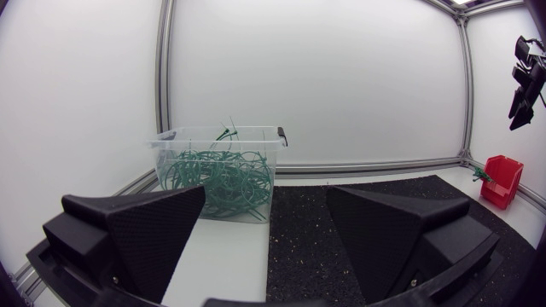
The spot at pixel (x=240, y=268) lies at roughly 0.245m from the camera.
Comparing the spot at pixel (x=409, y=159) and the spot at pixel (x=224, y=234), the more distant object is the spot at pixel (x=409, y=159).
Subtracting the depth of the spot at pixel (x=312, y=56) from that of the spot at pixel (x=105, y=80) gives -0.238m.
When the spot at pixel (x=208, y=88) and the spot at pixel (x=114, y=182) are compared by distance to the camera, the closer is the spot at pixel (x=114, y=182).
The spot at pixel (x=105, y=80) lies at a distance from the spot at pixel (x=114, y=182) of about 0.252m.
